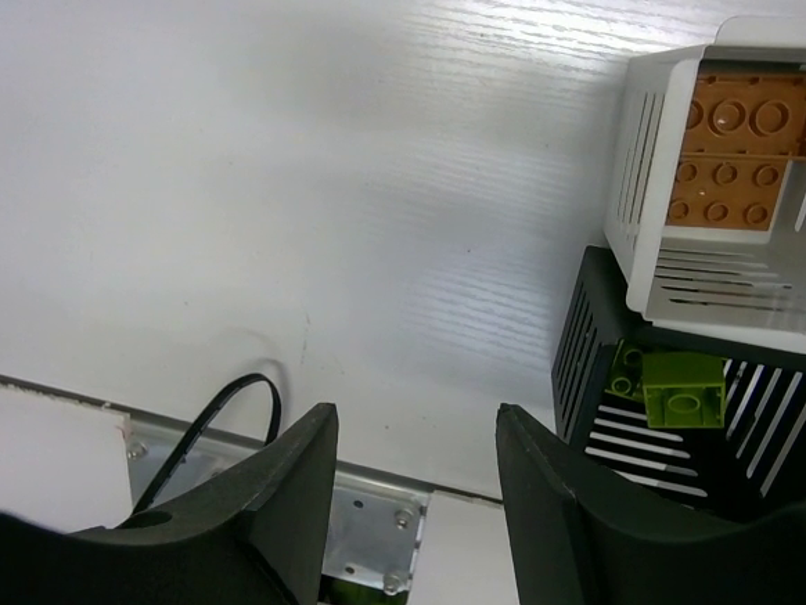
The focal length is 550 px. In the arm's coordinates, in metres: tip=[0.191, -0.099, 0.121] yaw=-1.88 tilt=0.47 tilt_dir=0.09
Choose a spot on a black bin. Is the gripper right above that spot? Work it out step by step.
Black bin: at (792, 468)
Going straight down, the gripper lands at: (471, 269)
Error right in the picture ≈ 0.124 m
Error up in the picture ≈ -0.038 m
Picture right, in the arm's axes = (cos(yaw), sin(yaw)) = (cos(-1.88), sin(-1.88)) = (-0.304, -0.953)
Picture up, in the arm's axes = (-sin(yaw), cos(yaw)) = (0.953, -0.304)
Move = error right * picture right + error up * picture up = 0.124 * (-0.304, -0.953) + (-0.038) * (0.953, -0.304) = (-0.074, -0.107) m
Target = tip + move = (0.191, -0.099) + (-0.074, -0.107) = (0.117, -0.206) m
Distance to move = sqrt((-0.074)^2 + (-0.107)^2) = 0.130 m
Lined up (within 0.02 m)? 0.130 >= 0.02, so no
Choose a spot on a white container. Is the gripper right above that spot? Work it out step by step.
White container: at (693, 208)
Going straight down, the gripper lands at: (471, 269)
Error right in the picture ≈ 0.097 m
Error up in the picture ≈ 0.036 m
Picture right, in the arm's axes = (cos(yaw), sin(yaw)) = (cos(-1.88), sin(-1.88)) = (-0.304, -0.953)
Picture up, in the arm's axes = (-sin(yaw), cos(yaw)) = (0.953, -0.304)
Move = error right * picture right + error up * picture up = 0.097 * (-0.304, -0.953) + 0.036 * (0.953, -0.304) = (0.005, -0.103) m
Target = tip + move = (0.191, -0.099) + (0.005, -0.103) = (0.196, -0.202) m
Distance to move = sqrt(0.005^2 + (-0.103)^2) = 0.103 m
Lined up (within 0.02 m)? 0.103 >= 0.02, so no
